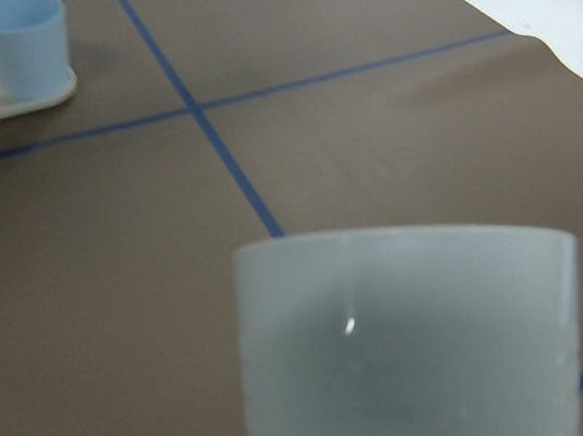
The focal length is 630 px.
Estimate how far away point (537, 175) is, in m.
0.561
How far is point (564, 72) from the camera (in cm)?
70.3
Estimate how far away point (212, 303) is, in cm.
43.1
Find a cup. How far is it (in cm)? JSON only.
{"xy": [411, 353], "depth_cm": 11.9}
